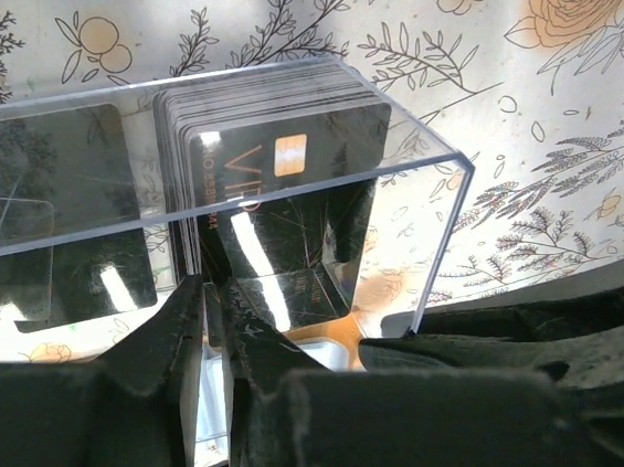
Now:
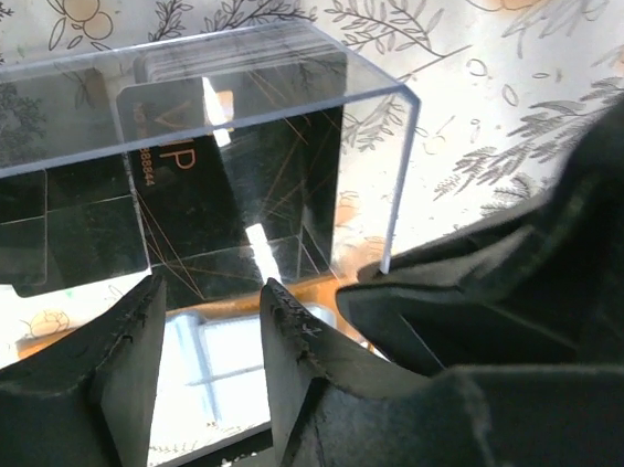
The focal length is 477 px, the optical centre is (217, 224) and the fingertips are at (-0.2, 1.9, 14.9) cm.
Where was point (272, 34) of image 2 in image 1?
[303, 73]
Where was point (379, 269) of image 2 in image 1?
[410, 328]
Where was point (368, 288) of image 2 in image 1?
[400, 350]
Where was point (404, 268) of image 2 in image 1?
[443, 336]
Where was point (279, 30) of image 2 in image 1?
[311, 68]
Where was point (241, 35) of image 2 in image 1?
[269, 73]
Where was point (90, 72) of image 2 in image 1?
[105, 108]
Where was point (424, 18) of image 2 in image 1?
[459, 54]
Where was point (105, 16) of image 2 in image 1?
[124, 48]
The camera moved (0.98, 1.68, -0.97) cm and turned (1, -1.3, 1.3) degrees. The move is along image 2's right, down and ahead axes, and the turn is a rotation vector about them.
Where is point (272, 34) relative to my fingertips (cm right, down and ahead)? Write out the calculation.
In image 1: (303, 73)
Lens distortion: small
Without the rotation = (303, 73) rotated by (-1, 1.3, -1.3) degrees = (310, 79)
Shift in y = 79 - 34 = 45 px
Pixels from centre = 79 - 224 = -145 px
Depth = (focal length * move down - pixels from centre * move ahead) / shift = (477 * 1.68 - (-145) * (-0.97)) / 45 = (801.36 - 140.65) / 45 = 660.71 / 45 = 14.7 cm
Right of the camera = (x - centre x) * depth / focal length = (272 - 217) * 14.7 / 477 = 1.7 cm
Down from the camera = (y - centre y) * depth / focal length = (34 - 224) * 14.7 / 477 = -5.9 cm
From the fingertips = (right, down, depth) - fingertips = (1.7, -5.9, 14.7) - (-0.2, 1.9, 14.9) = (1.9, -7.8, -0.2) cm
Between the fingers? no
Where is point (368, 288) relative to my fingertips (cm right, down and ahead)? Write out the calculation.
In image 1: (400, 350)
Lens distortion: small
Without the rotation = (400, 350) rotated by (-1, 1.3, -1.3) degrees = (416, 356)
Shift in y = 356 - 288 = 68 px
Pixels from centre = 356 - 224 = 132 px
Depth = (focal length * move down - pixels from centre * move ahead) / shift = (477 * 1.68 - 132 * (-0.97)) / 68 = (801.36 - (-128.04)) / 68 = 929.4 / 68 = 13.7 cm
Right of the camera = (x - centre x) * depth / focal length = (368 - 217) * 13.7 / 477 = 4.3 cm
Down from the camera = (y - centre y) * depth / focal length = (288 - 224) * 13.7 / 477 = 1.8 cm
From the fingertips = (right, down, depth) - fingertips = (4.3, 1.8, 13.7) - (-0.2, 1.9, 14.9) = (4.5, -0.1, -1.2) cm
Between the fingers? maybe
